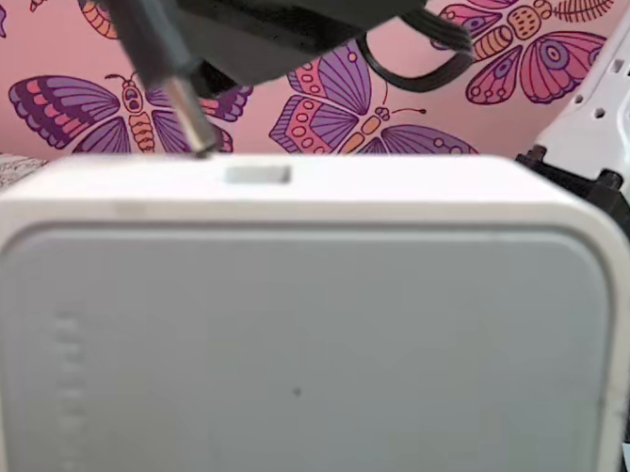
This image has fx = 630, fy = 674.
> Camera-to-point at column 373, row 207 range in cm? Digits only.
6.4
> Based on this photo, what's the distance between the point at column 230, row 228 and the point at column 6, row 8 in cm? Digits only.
80.5
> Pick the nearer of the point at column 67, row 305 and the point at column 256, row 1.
point at column 67, row 305
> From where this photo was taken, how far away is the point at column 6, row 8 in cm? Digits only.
73.6
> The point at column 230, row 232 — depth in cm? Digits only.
6.4
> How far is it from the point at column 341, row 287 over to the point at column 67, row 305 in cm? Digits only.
2.8
